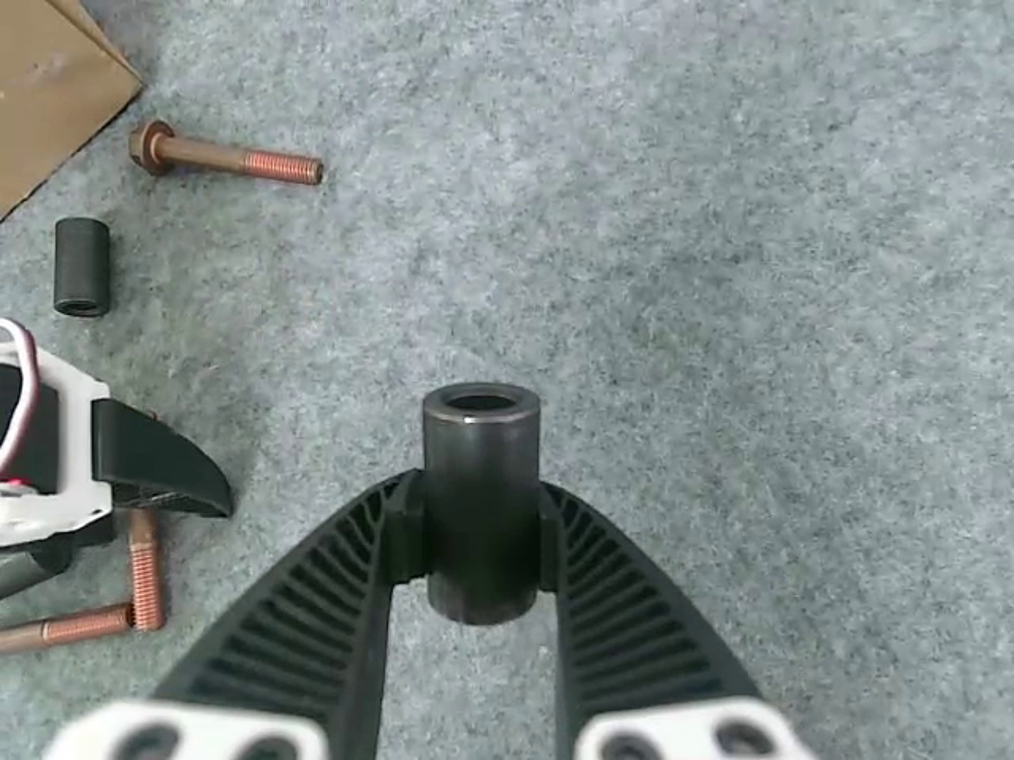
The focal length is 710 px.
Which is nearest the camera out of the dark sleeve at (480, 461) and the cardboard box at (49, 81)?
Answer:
Looks like the dark sleeve.
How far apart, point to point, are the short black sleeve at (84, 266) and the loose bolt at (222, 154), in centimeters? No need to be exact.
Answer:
I'd say 7 cm.
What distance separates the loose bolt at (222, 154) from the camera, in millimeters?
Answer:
269 mm, roughly.
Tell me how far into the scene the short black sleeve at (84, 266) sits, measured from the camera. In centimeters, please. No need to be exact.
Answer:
Around 26 cm.
